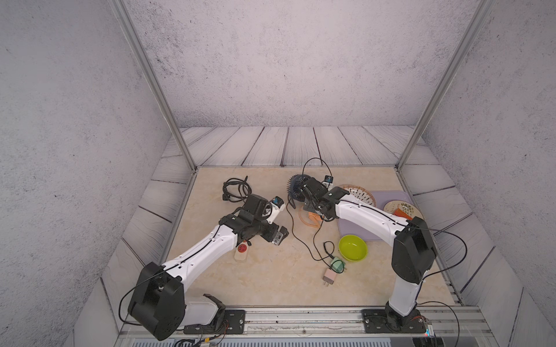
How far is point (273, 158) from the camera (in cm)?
122.5
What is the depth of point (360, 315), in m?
0.78
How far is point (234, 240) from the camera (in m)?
0.56
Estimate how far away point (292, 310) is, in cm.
77.9
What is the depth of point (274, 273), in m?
0.85
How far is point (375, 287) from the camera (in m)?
0.82
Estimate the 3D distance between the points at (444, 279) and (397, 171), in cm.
59.4
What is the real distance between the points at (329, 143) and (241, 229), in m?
0.74
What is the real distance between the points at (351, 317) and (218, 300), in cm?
46.5
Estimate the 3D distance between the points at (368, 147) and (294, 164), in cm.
41.5
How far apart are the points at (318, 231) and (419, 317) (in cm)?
45.4
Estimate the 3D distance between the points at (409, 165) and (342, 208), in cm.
81.5
